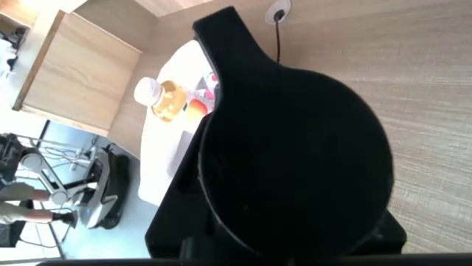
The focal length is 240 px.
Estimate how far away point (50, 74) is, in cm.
71.5
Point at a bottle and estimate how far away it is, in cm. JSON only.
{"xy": [163, 96], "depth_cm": 36.9}
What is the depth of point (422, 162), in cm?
27.4
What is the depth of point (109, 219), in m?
1.912
